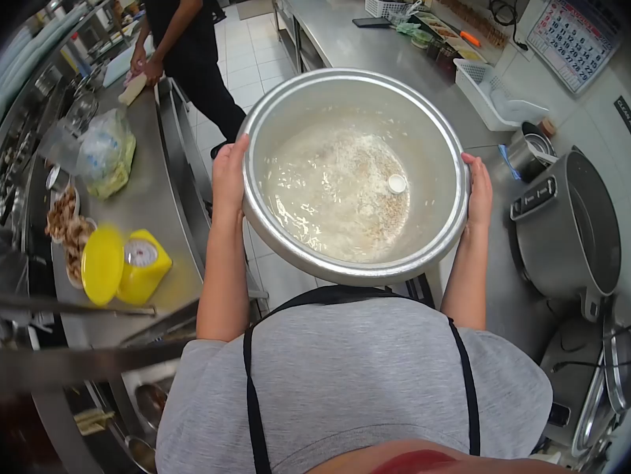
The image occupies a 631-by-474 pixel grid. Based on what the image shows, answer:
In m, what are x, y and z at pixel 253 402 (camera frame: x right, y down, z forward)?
(-0.050, 0.130, 0.155)

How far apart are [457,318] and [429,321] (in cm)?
15.5

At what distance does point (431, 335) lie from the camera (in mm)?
197

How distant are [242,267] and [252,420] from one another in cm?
21.5

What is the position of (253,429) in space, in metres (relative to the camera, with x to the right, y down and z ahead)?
(-0.047, 0.143, 0.133)

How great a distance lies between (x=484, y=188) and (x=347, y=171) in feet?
0.90

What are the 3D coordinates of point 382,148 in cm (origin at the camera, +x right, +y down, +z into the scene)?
(15.2, -20.3, 51.4)

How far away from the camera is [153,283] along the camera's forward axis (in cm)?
49.7

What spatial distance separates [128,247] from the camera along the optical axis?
1.583 feet

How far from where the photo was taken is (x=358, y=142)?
19.92 inches

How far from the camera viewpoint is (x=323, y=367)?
0.614 feet

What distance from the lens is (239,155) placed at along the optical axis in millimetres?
290

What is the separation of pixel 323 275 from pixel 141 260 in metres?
0.46

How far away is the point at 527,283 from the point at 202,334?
0.76 m

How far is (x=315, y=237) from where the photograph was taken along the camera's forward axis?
0.45m

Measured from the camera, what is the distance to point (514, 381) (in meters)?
0.12

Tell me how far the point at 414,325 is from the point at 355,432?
0.12 metres

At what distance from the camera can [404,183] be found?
489mm
